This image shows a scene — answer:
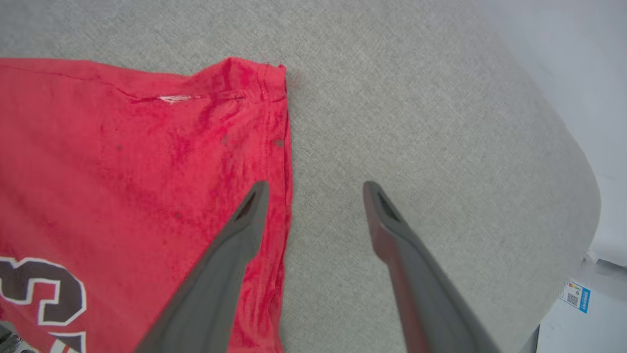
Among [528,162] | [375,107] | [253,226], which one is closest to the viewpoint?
[253,226]

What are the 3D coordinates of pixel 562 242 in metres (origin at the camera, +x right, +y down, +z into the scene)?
(0.293, 0.081, 0.264)

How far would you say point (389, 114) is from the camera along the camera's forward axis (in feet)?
0.649

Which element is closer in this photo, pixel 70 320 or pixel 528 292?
pixel 70 320

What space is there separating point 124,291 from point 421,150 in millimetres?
257

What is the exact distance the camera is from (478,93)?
0.218 m

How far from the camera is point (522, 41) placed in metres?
0.358

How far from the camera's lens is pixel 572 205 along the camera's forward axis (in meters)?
0.263

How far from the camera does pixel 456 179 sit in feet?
0.714

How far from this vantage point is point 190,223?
0.174 m

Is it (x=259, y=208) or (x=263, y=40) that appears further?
(x=263, y=40)

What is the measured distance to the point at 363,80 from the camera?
0.191 metres

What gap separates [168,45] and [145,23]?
0.80 inches

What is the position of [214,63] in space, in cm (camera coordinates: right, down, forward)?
(-6.9, -7.7, 16.7)

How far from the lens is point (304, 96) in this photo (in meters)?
0.182

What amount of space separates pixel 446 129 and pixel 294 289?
192 millimetres

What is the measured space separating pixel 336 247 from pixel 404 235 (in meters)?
0.130

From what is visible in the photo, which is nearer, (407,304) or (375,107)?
(407,304)

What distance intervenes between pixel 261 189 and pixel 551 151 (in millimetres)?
318

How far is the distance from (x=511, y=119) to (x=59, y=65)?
37.4cm

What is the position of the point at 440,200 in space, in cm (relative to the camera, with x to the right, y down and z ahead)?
(11.7, 2.4, 21.6)

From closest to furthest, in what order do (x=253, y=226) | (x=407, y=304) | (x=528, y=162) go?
(x=407, y=304) → (x=253, y=226) → (x=528, y=162)

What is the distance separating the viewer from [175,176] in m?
0.170
